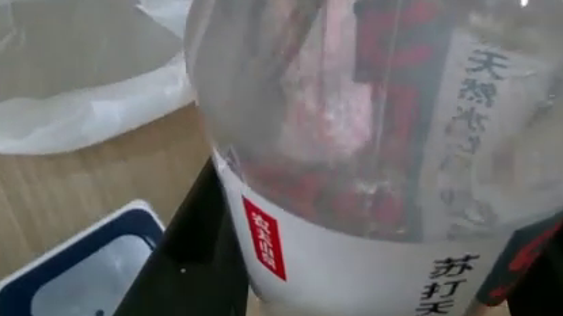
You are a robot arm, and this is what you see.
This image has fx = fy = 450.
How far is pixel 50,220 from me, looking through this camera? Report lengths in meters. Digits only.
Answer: 0.323
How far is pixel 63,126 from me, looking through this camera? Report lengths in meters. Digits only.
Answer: 0.313
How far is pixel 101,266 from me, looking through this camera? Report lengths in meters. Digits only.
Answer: 0.268
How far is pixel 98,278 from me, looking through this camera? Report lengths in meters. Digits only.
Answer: 0.266
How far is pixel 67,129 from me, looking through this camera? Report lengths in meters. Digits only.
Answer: 0.316
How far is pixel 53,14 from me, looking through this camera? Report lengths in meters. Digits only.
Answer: 0.375
